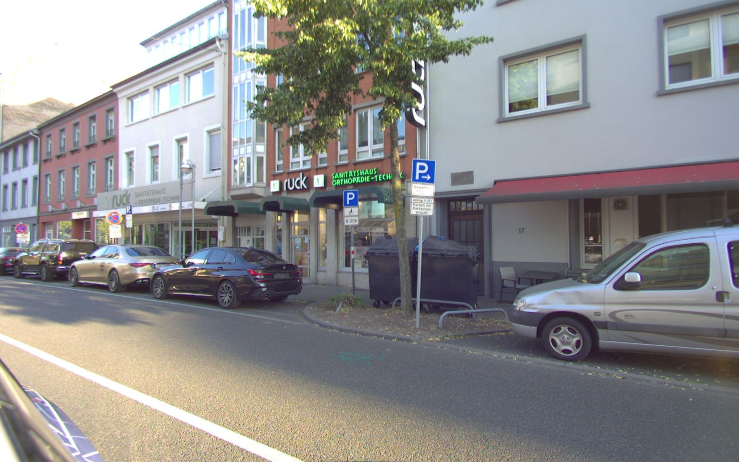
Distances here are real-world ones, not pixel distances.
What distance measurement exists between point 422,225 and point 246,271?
5.16 m

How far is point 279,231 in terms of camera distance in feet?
49.7

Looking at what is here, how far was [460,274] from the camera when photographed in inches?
306

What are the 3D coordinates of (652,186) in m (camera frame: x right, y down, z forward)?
(5.02, -0.72, 6.67)

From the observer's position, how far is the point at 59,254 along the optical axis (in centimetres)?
1567

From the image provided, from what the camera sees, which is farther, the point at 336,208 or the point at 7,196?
the point at 7,196

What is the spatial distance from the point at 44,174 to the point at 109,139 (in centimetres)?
1020

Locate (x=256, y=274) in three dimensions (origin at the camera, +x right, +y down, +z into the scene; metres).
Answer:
(-2.40, 0.97, 8.58)

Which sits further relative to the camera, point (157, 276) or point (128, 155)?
point (128, 155)

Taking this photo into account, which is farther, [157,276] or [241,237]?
[241,237]

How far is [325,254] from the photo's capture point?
13.8 metres

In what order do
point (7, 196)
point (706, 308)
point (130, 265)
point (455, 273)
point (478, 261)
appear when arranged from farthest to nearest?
point (7, 196) > point (130, 265) > point (478, 261) > point (455, 273) > point (706, 308)

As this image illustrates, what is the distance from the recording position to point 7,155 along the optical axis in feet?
107

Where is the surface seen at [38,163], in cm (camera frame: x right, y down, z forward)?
(-2466, -492, 2912)

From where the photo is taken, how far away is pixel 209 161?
677 inches

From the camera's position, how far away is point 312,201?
11697mm

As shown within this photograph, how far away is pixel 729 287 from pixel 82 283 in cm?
1679

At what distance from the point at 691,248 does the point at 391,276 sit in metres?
5.31

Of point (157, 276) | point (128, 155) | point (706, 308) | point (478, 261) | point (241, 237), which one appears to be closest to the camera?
point (706, 308)

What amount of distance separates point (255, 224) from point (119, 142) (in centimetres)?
1216

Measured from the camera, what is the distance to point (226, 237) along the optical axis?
1593 cm

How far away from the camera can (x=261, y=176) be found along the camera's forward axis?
17248mm

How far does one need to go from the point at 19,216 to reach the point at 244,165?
2616 cm
